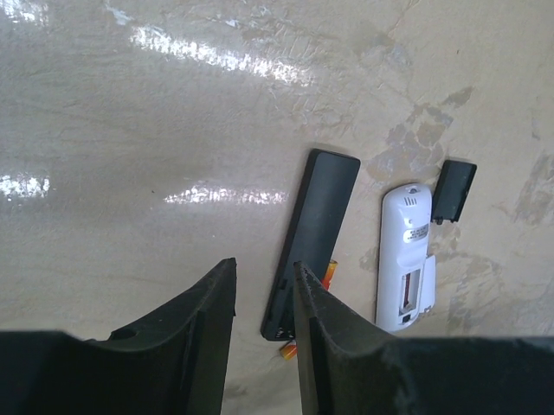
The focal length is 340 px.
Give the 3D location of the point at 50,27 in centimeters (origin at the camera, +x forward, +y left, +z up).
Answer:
(14.6, 10.1, 8.0)

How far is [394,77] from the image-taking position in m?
0.236

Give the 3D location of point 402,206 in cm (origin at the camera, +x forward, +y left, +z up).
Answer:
(26.1, -9.3, 0.3)

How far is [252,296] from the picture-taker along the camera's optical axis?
0.811 feet

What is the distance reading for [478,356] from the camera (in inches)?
1.27

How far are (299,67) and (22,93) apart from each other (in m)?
0.141

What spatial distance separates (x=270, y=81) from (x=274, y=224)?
0.304 feet

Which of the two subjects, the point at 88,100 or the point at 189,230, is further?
the point at 189,230

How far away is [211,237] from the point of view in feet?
0.708

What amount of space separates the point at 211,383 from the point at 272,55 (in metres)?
0.170

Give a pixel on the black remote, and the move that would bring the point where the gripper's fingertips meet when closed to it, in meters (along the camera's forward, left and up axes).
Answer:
[312,243], offset (0.091, -0.029, 0.001)

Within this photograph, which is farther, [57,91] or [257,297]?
[257,297]

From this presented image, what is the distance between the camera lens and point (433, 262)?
0.330m

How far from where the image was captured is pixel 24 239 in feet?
0.555

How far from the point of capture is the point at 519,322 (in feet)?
1.594

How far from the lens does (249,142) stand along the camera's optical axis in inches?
8.06

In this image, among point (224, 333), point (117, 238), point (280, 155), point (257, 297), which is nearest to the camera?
point (224, 333)

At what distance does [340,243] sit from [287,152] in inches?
3.58
